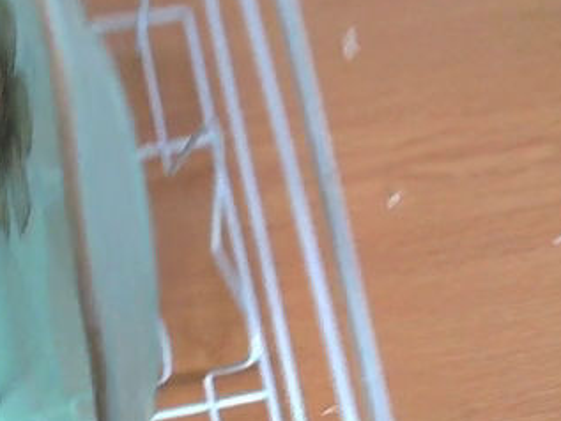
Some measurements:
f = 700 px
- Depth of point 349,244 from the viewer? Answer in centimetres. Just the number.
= 31.5
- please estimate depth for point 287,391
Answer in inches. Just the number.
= 11.4
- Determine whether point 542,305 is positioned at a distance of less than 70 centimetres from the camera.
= Yes
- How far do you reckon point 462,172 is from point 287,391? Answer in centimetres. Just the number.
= 13.1
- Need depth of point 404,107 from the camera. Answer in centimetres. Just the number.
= 34.1
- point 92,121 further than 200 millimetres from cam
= No
